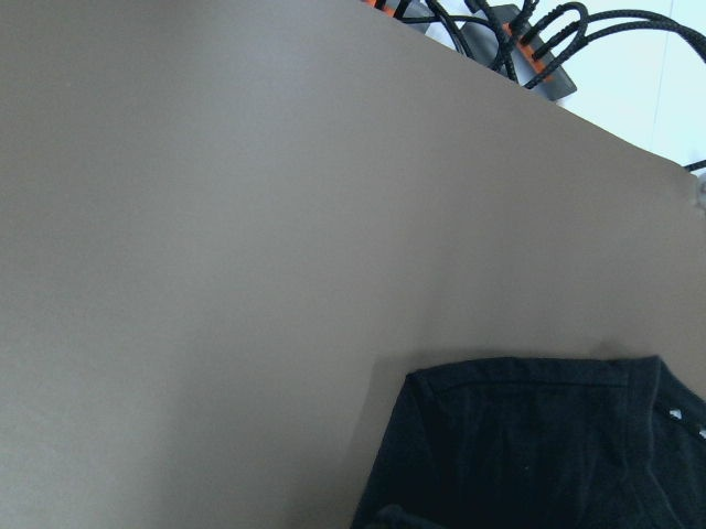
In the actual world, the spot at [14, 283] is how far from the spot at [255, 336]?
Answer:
10.6 cm
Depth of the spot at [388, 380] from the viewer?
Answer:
26.0 cm
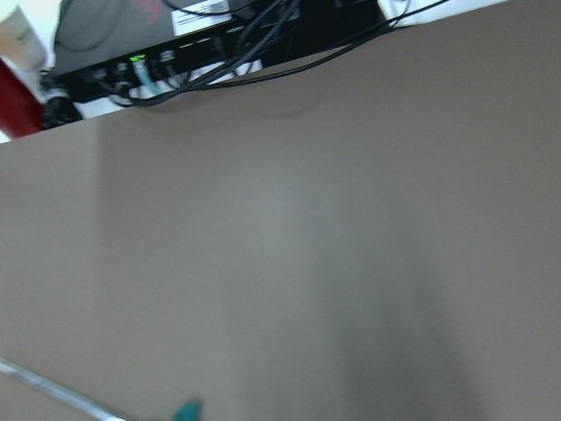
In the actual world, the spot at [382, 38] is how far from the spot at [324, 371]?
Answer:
35.2 cm
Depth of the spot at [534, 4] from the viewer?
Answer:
45.4 cm
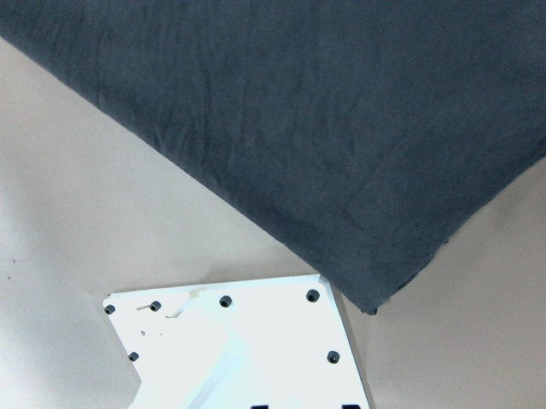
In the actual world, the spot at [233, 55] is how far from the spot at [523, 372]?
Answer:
27.5 cm
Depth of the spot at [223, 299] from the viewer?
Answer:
30.1 cm
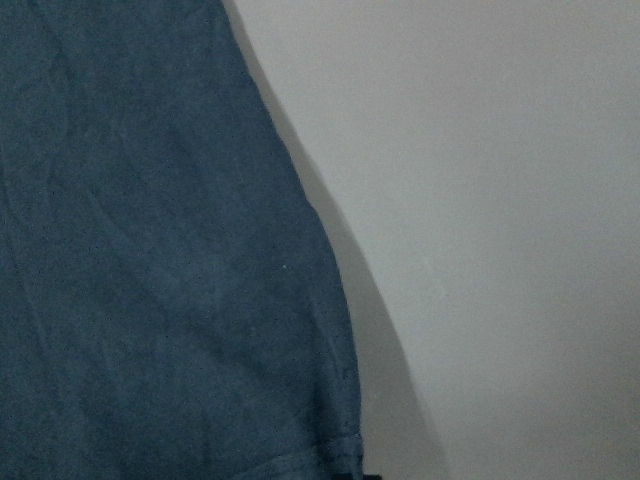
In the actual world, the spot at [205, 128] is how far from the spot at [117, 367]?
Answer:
11.3 cm
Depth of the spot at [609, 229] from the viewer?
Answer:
16.5 cm
